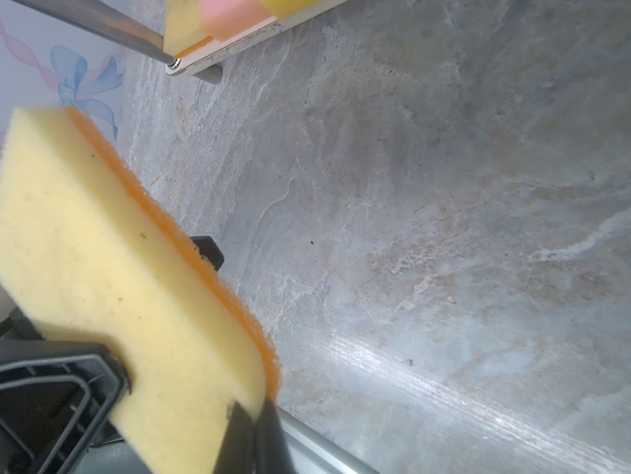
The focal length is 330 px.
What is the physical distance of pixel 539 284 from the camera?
0.252 m

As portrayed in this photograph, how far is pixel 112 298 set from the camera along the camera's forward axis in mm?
87

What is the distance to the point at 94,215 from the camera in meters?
0.080

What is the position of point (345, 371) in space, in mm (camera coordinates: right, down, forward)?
(24, 117, 322)

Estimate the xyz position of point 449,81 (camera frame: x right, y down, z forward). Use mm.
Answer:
(100, -114, 279)

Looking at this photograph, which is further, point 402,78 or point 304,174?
point 304,174

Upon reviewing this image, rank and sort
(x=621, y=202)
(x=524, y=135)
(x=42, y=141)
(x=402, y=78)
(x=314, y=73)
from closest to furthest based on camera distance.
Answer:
(x=42, y=141) → (x=621, y=202) → (x=524, y=135) → (x=402, y=78) → (x=314, y=73)

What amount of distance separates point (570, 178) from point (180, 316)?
25.8cm

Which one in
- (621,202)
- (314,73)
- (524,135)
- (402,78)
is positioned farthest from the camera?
(314,73)

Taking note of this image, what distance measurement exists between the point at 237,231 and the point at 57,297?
0.301m

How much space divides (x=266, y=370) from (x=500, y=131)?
246 mm

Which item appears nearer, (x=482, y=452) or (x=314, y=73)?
(x=482, y=452)

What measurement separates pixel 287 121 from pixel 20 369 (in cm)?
31.4

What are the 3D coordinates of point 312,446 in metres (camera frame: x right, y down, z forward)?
(-0.007, 0.194, 0.338)

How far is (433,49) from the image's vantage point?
28.5 cm

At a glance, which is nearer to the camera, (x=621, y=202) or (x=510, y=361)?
(x=621, y=202)

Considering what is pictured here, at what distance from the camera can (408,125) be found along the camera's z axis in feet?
0.967

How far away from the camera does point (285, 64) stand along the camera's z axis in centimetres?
36.0

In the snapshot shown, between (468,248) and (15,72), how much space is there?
667mm

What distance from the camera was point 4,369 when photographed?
9.2 centimetres

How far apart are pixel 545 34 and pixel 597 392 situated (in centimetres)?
21.5

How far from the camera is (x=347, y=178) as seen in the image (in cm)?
32.2

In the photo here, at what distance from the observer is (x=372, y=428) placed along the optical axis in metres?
0.308
